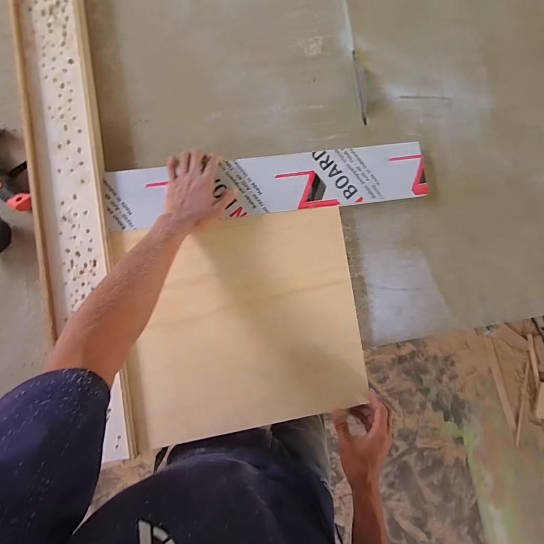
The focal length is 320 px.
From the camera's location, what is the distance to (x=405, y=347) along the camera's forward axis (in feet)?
4.588

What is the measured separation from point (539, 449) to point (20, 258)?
78.23 inches

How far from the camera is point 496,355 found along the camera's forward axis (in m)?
1.423

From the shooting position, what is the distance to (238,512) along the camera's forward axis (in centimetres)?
32.6

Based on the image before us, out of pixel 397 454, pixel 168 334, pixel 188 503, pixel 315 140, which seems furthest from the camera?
pixel 397 454

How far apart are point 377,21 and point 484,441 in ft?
5.326

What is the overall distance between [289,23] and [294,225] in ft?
1.345

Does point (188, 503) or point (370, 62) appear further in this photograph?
point (370, 62)

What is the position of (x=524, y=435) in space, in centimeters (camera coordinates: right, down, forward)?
(111.0, 71.6, 139.7)

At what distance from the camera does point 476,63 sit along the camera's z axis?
25.81 inches

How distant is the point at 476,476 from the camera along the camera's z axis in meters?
1.373

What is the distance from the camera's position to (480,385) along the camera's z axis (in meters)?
1.404

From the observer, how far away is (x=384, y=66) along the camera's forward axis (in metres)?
0.641

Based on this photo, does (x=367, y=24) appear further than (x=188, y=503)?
Yes

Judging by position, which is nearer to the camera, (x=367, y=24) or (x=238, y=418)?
(x=238, y=418)

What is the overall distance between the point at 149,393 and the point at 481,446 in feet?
4.968

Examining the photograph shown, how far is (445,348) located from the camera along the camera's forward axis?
142.1 cm

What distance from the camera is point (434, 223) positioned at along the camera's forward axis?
25.15 inches

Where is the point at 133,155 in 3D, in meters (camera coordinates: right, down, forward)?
(-0.254, -0.213, 0.584)

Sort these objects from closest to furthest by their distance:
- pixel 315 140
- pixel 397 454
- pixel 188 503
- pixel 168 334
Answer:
pixel 188 503, pixel 168 334, pixel 315 140, pixel 397 454

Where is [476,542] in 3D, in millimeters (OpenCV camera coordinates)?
(852, 1126, 1326)

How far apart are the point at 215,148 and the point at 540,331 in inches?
63.29

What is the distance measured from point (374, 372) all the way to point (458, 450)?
0.495 m
